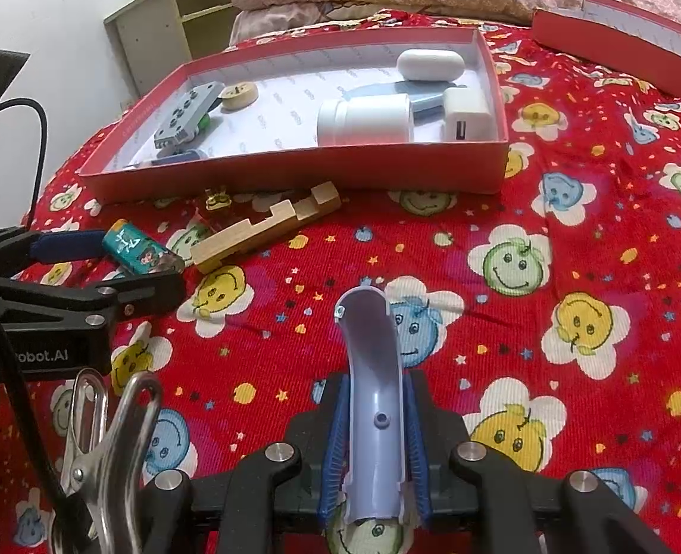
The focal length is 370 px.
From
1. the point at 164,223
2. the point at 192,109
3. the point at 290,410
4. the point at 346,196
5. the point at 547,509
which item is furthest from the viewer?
the point at 192,109

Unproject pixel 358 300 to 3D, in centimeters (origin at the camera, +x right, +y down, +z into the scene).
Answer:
(0.6, 0.7, 11.6)

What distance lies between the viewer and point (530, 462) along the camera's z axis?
94 mm

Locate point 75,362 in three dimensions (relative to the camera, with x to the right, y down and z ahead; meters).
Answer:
(-0.092, 0.028, 0.099)

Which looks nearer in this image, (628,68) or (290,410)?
(290,410)

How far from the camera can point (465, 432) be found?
0.082 m

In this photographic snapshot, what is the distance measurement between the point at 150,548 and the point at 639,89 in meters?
0.388

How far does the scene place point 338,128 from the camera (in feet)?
0.522

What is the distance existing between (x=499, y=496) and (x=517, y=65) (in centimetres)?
33.9

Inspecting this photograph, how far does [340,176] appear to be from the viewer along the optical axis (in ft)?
0.568

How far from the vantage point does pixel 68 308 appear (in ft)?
0.353

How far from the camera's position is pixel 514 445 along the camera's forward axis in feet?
0.325

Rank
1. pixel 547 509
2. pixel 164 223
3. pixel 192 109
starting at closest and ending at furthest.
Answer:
pixel 547 509 < pixel 164 223 < pixel 192 109

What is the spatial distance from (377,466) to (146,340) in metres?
0.121

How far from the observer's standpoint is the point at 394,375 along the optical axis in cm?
11.1

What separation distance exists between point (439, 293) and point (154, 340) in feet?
0.423

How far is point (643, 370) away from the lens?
9.1 centimetres

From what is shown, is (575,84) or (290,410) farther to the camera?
(575,84)

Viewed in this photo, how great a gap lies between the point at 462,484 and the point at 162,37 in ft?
5.233

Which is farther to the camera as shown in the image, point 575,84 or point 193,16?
point 193,16

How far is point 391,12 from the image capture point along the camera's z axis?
476mm

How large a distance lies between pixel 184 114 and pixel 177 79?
0.104m

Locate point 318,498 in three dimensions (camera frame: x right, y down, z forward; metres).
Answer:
(-0.006, 0.046, 0.067)
